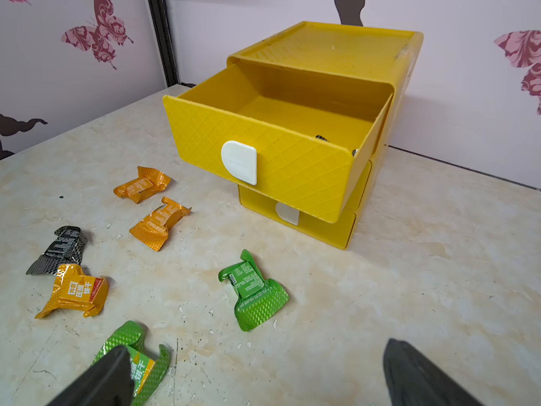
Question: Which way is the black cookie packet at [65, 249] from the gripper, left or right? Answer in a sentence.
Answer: In the photo, the black cookie packet at [65, 249] is found to the left of the gripper.

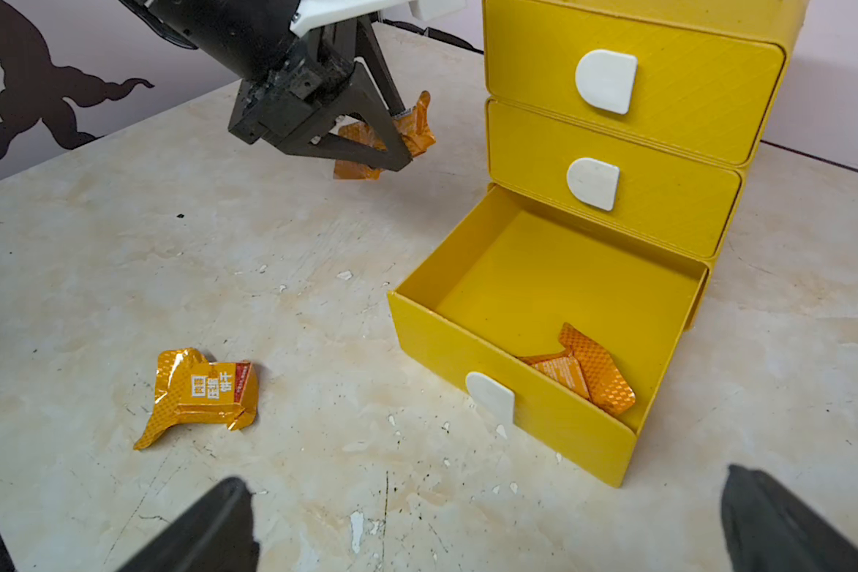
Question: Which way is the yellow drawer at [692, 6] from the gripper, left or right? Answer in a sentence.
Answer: In the photo, the yellow drawer at [692, 6] is found to the right of the gripper.

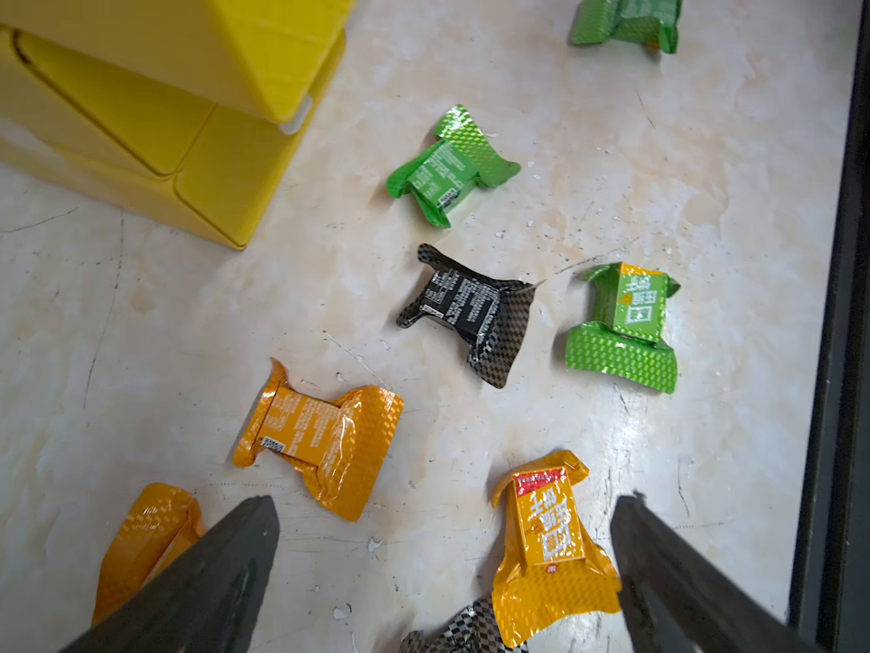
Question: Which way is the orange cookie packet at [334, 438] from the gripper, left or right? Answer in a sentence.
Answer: In the photo, the orange cookie packet at [334, 438] is found to the left of the gripper.

